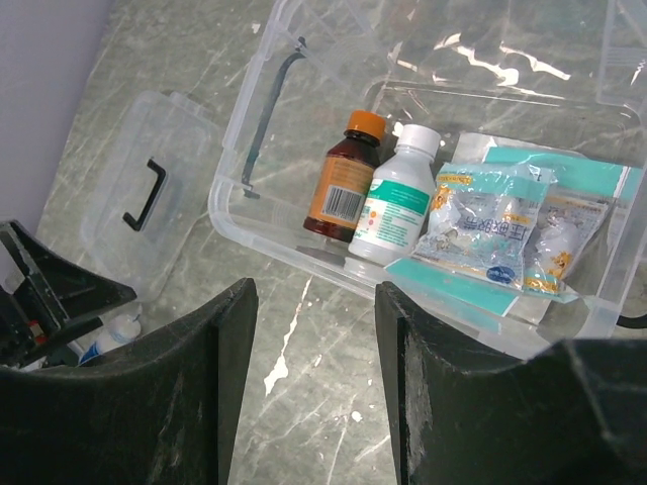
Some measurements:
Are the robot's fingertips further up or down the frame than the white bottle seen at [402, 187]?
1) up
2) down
2
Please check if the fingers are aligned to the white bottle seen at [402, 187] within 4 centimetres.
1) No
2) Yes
1
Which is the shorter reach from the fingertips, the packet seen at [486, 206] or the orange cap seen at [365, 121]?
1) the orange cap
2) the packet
2
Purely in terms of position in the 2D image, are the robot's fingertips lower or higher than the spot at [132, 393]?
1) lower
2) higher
2
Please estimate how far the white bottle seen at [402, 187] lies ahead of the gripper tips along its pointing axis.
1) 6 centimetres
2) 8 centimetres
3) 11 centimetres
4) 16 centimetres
3
